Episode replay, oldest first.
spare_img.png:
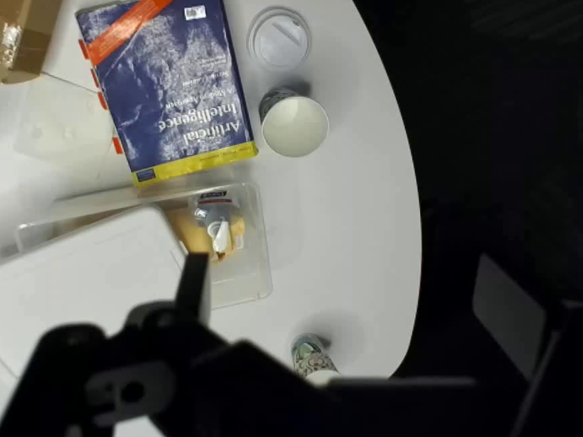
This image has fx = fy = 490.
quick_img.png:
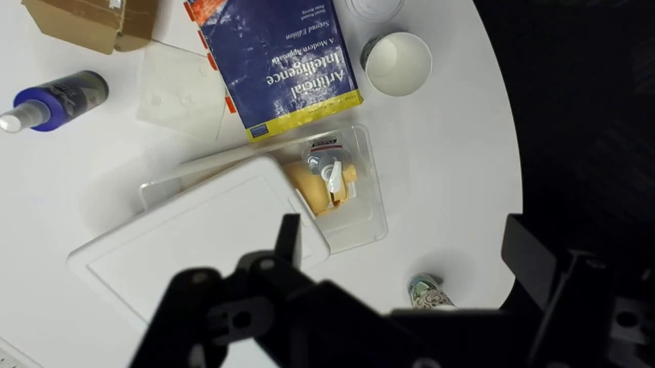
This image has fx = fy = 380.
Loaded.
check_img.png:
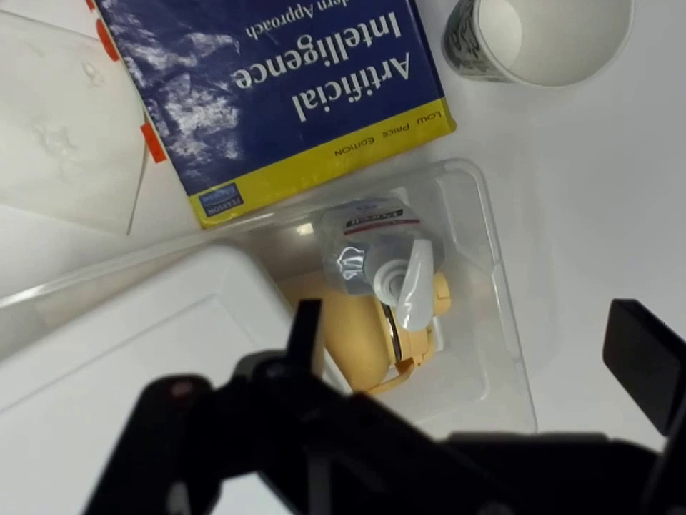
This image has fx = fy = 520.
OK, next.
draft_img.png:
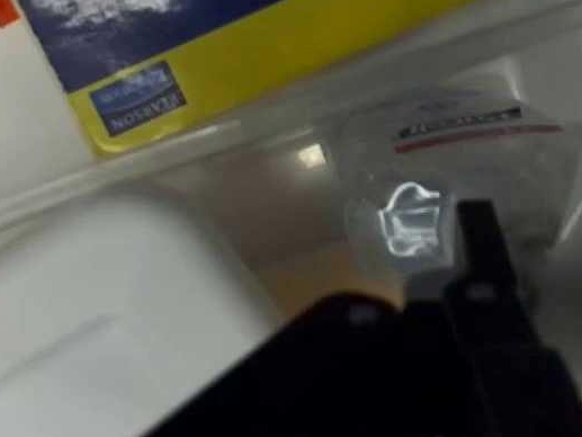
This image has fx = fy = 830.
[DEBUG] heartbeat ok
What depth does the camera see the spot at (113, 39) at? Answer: 26 centimetres
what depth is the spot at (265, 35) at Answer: 26 centimetres
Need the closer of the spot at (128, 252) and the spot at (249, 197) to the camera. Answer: The spot at (128, 252)
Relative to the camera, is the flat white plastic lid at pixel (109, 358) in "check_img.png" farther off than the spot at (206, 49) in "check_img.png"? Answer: Nope
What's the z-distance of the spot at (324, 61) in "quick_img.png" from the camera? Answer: 55 centimetres
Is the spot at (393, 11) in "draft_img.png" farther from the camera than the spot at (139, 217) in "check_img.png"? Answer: Nope
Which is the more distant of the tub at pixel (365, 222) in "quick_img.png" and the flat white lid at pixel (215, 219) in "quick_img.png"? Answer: The tub
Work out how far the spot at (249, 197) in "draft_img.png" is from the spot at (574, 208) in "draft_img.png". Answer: 16 centimetres
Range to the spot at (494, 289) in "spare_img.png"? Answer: 15 centimetres
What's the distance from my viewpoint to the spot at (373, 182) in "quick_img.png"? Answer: 67 centimetres
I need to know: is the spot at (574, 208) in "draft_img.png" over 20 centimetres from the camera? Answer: Nope
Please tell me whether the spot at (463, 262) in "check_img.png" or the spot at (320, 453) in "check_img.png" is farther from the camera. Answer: The spot at (463, 262) in "check_img.png"
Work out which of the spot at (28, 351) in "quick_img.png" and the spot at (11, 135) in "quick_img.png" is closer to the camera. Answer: The spot at (11, 135) in "quick_img.png"
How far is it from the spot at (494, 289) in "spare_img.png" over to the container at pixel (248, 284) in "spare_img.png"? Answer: 68 centimetres
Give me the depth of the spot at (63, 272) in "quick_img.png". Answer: 67 centimetres
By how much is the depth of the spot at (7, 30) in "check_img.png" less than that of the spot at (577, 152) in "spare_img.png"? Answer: 157 centimetres
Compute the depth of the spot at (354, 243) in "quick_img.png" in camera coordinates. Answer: 64 centimetres
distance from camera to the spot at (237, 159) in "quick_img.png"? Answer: 52 centimetres
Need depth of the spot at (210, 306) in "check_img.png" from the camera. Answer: 28 centimetres
